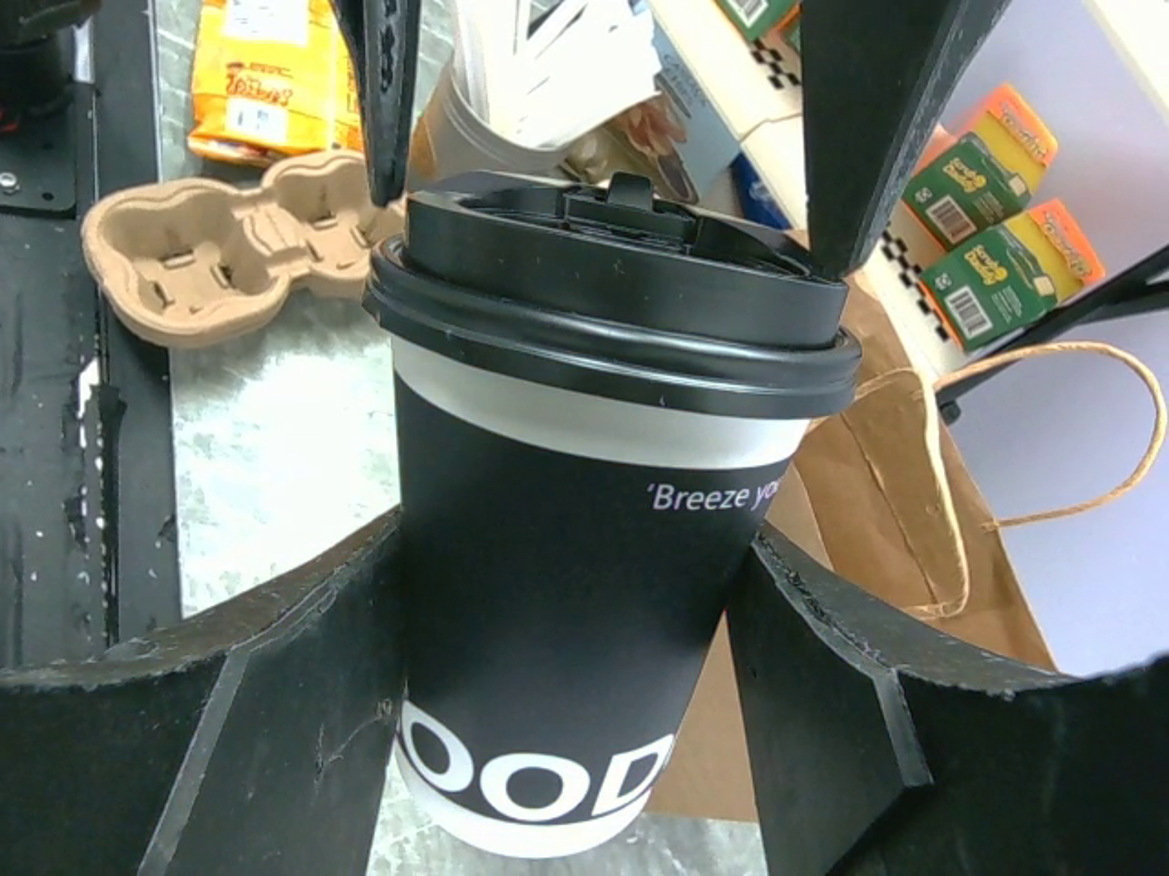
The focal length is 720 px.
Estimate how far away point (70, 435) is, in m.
0.442
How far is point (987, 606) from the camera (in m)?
0.355
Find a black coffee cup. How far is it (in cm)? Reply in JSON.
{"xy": [618, 356], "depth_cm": 8.8}
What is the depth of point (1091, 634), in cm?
65.1
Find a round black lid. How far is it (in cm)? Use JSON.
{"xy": [618, 292], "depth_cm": 8.8}
